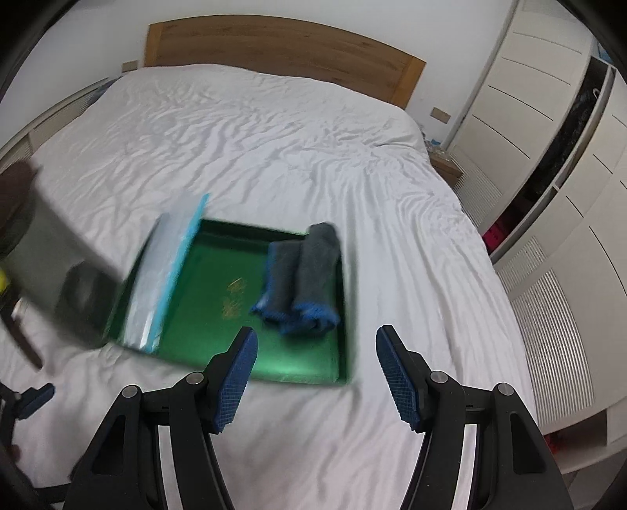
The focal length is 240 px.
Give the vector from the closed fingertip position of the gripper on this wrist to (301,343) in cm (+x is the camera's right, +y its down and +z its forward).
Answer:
(-1.9, 5.1, 12.5)

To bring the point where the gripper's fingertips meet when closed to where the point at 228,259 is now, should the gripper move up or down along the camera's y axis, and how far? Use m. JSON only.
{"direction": "up", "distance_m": 0.043}

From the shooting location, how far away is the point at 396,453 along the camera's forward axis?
0.184 m

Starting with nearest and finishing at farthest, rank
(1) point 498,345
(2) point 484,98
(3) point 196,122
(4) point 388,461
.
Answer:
(4) point 388,461 < (1) point 498,345 < (3) point 196,122 < (2) point 484,98

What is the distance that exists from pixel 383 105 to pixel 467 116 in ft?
2.908

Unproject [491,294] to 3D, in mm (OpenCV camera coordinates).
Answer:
(345, 60, 384)

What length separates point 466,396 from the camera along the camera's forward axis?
63 millimetres

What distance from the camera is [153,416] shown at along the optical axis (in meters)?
0.054

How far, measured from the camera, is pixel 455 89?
3.560 feet

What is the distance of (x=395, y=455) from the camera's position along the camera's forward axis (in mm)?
183

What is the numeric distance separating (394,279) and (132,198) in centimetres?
43.7

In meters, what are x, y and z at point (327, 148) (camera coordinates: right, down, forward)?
(0.028, -0.313, 0.597)

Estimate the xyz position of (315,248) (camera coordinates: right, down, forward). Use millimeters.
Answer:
(-2, -17, 267)

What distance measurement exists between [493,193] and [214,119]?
55.36 inches

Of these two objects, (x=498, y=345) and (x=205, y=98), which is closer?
(x=498, y=345)

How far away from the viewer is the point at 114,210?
272 mm

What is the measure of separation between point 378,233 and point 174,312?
33.2cm

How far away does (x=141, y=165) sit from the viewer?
355mm

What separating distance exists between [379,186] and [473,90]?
1485mm

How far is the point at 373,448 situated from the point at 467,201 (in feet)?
4.970

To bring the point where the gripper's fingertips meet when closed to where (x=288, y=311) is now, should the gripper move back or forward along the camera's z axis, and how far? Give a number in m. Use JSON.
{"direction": "forward", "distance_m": 0.116}

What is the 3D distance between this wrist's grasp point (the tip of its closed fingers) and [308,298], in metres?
0.105

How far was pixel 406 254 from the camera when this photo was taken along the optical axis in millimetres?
389

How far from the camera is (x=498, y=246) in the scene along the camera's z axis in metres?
1.064

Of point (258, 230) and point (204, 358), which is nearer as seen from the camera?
point (204, 358)

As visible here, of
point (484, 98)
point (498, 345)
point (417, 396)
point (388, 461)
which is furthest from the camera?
point (484, 98)
